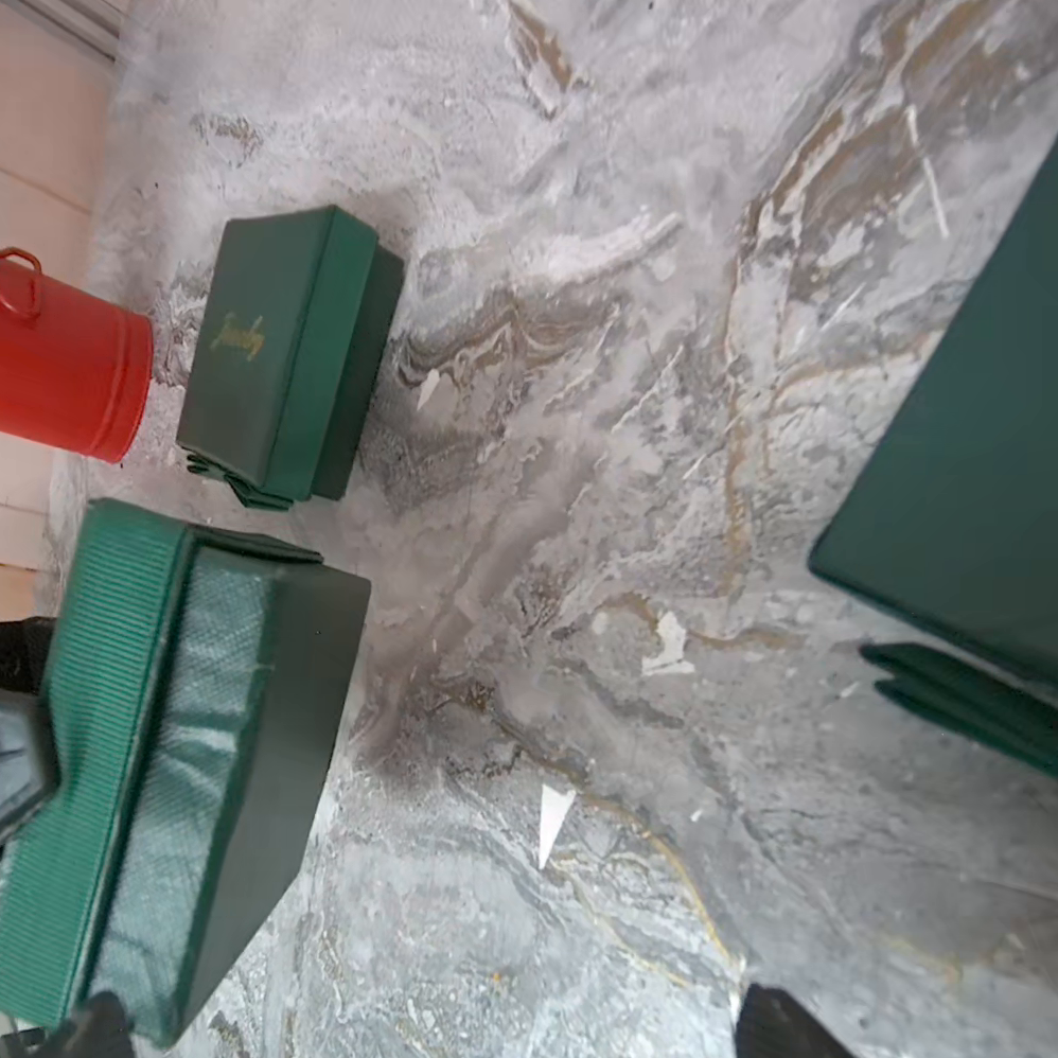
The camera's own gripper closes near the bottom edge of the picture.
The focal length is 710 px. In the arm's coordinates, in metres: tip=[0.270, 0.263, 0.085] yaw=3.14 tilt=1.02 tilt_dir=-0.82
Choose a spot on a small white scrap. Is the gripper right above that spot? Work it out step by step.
Small white scrap: pixel (559, 801)
Where the gripper would land: (717, 954)
Error right in the picture ≈ -0.038 m
Error up in the picture ≈ 0.028 m
Picture right, in the arm's axes = (cos(yaw), sin(yaw)) = (cos(3.14), sin(3.14)) = (-1.000, 0.002)
Picture up, in the arm's axes = (-sin(yaw), cos(yaw)) = (-0.002, -1.000)
Move = error right · picture right + error up · picture up = -0.038 · (-1.000, 0.002) + 0.028 · (-0.002, -1.000) = (0.038, -0.028) m
New position = tip + move = (0.270, 0.263) + (0.038, -0.028) = (0.308, 0.235) m
Distance to move = √(0.038² + (-0.028)²) = 0.047 m
Lined up (within 0.02 m)? 0.047 ≥ 0.02, so no
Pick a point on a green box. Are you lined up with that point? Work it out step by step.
Green box: pixel (304, 288)
Where the gripper would land: (717, 954)
Error right in the picture ≈ -0.100 m
Error up in the picture ≈ 0.174 m
Picture right, in the arm's axes = (cos(yaw), sin(yaw)) = (cos(3.14), sin(3.14)) = (-1.000, 0.002)
Picture up, in the arm's axes = (-sin(yaw), cos(yaw)) = (-0.002, -1.000)
Move = error right · picture right + error up · picture up = -0.100 · (-1.000, 0.002) + 0.174 · (-0.002, -1.000) = (0.100, -0.174) m
New position = tip + move = (0.270, 0.263) + (0.100, -0.174) = (0.370, 0.089) m
Distance to move = √(0.100² + (-0.174)²) = 0.201 m
Lined up (within 0.02 m)? 0.201 ≥ 0.02, so no
